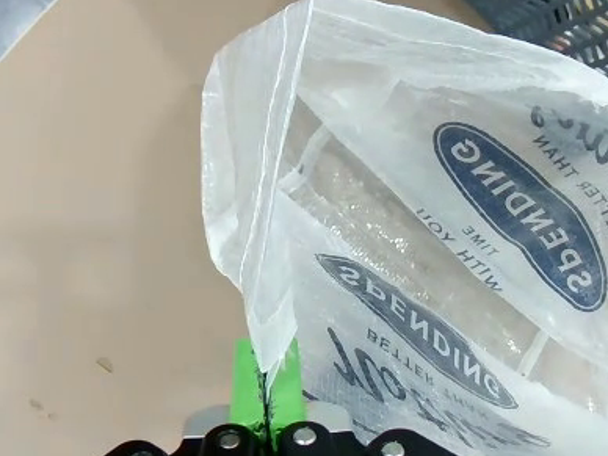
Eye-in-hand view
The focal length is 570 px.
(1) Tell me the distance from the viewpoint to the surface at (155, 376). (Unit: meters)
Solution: Its depth is about 0.365m.
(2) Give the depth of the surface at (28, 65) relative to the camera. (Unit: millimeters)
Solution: Maybe 336mm.
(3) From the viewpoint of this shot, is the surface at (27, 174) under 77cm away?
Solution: Yes.
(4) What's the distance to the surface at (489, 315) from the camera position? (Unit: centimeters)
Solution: It's 38.2cm away.
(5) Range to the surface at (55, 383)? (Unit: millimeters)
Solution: I'd estimate 351mm.
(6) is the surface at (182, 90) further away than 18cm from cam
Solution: Yes.
